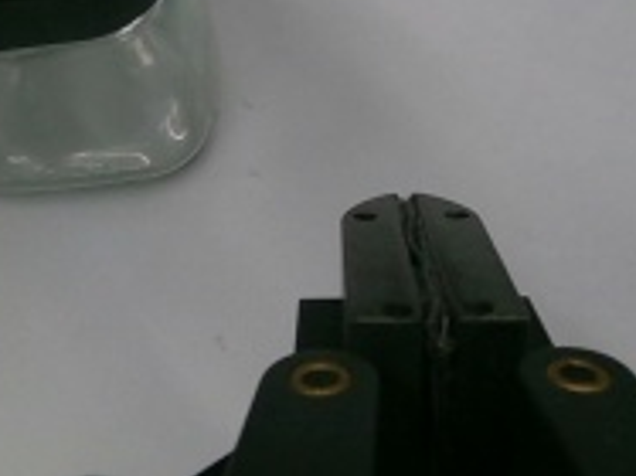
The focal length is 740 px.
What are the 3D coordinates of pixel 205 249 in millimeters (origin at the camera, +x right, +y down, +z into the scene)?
(-28, 3, 190)

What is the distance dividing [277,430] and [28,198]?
15.1 centimetres

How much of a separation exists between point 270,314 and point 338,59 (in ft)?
0.247

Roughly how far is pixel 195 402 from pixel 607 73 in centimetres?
14.3

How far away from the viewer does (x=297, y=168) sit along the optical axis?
19.7cm

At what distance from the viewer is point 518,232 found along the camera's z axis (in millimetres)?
191

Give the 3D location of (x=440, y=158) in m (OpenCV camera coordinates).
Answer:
(0.033, -0.022, 0.198)

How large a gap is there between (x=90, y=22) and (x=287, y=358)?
79 mm

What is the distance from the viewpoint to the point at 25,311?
0.607ft

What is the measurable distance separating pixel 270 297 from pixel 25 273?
0.062m

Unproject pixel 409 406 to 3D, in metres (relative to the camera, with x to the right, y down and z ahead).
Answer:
(0.010, 0.018, 0.078)

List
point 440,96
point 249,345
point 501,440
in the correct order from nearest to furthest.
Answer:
point 501,440 < point 249,345 < point 440,96

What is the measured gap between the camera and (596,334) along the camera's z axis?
0.596 feet

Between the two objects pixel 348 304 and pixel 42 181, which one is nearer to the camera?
pixel 348 304

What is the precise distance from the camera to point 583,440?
2.41 inches

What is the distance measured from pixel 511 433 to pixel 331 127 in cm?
13.7

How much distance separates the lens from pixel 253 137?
0.200m

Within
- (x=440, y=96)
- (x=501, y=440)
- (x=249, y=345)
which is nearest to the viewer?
(x=501, y=440)

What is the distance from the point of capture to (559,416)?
64mm

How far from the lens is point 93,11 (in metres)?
0.124

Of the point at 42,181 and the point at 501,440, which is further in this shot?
the point at 42,181

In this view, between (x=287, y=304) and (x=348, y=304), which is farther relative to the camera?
(x=287, y=304)

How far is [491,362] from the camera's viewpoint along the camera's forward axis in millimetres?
76
